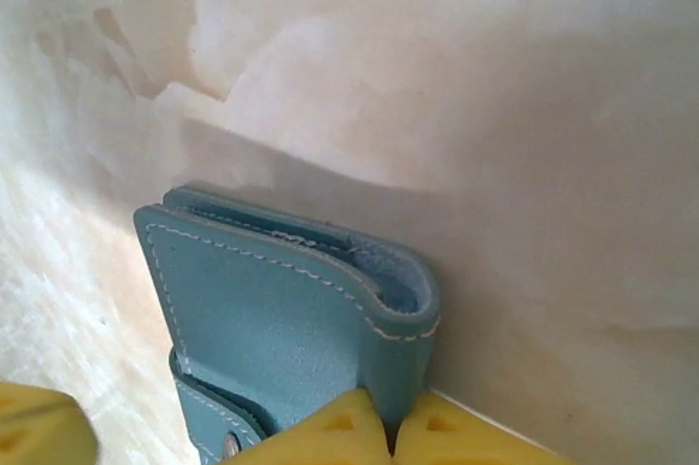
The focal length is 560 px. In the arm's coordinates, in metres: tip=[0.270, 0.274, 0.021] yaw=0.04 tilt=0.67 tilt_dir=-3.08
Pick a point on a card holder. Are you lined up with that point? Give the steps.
Card holder: at (271, 308)
Where the gripper would land if lowered vertically: (436, 384)
Error right in the picture ≈ -0.023 m
Error up in the picture ≈ 0.016 m
Picture right, in the arm's axes = (cos(yaw), sin(yaw)) = (cos(0.04), sin(0.04)) = (0.999, 0.040)
Picture up, in the arm's axes = (-sin(yaw), cos(yaw)) = (-0.040, 0.999)
Move = error right × picture right + error up × picture up = -0.023 × (0.999, 0.040) + 0.016 × (-0.040, 0.999) = (-0.024, 0.015) m
New position = tip + move = (0.270, 0.274) + (-0.024, 0.015) = (0.246, 0.289) m
Distance to move = √((-0.024)² + 0.015²) = 0.028 m
Lined up (within 0.02 m)? 0.028 ≥ 0.02, so no
